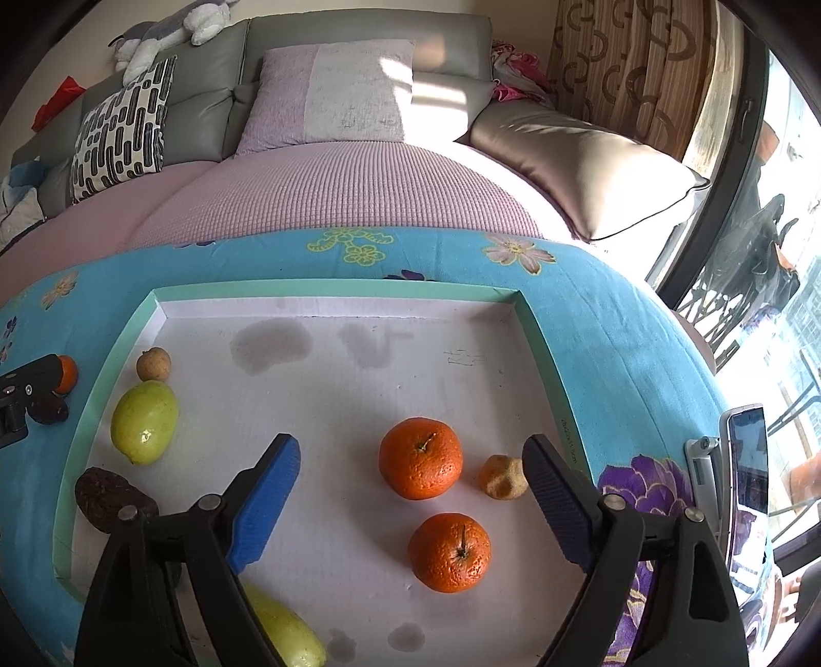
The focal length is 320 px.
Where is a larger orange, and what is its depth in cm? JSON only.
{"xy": [421, 458], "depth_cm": 12.9}
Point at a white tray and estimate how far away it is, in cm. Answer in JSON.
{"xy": [359, 359], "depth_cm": 20.0}
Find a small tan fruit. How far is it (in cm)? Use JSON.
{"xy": [504, 476], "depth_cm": 13.6}
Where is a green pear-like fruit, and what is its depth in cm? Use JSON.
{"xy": [144, 422], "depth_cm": 11.9}
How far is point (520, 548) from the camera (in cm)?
13.0
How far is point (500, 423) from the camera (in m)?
0.179
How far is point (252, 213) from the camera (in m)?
0.339
